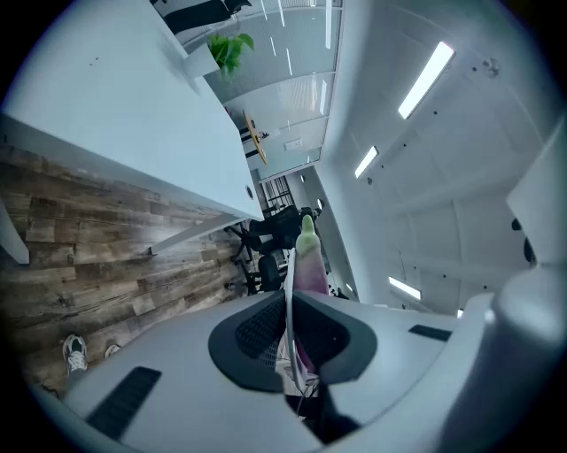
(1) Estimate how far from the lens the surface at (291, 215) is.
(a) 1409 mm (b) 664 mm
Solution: (a) 1409 mm
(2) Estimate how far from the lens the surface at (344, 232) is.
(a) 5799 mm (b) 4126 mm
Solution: (b) 4126 mm
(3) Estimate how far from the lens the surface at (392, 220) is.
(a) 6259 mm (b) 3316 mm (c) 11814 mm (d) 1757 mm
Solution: (b) 3316 mm
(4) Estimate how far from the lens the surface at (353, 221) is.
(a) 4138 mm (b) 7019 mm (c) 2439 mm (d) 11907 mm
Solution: (a) 4138 mm
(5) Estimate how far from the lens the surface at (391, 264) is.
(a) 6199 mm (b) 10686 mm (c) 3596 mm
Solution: (c) 3596 mm
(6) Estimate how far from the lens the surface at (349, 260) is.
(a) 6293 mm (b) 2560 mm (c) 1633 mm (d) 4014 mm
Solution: (d) 4014 mm
